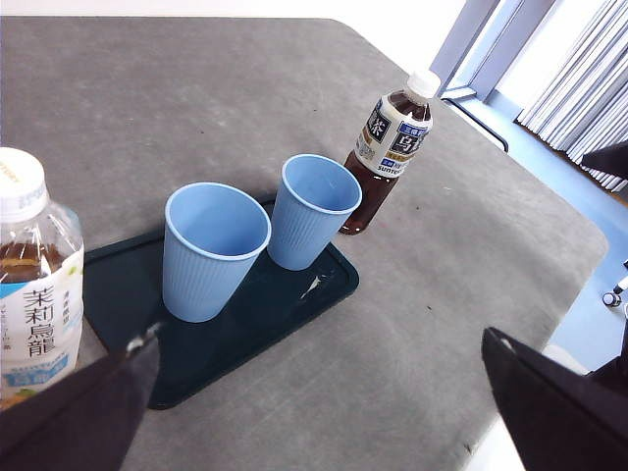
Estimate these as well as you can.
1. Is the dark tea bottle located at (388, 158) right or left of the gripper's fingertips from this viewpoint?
Right.
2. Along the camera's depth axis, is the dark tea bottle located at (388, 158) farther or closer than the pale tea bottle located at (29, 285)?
Farther.
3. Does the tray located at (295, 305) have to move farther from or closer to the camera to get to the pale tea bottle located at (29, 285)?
Closer.
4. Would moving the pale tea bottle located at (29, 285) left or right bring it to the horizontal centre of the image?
Right.
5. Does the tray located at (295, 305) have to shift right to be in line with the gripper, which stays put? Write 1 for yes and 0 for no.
1
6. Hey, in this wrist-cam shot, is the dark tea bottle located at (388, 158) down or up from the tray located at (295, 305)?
Up.
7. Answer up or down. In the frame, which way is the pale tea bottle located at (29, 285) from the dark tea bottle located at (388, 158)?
Down.
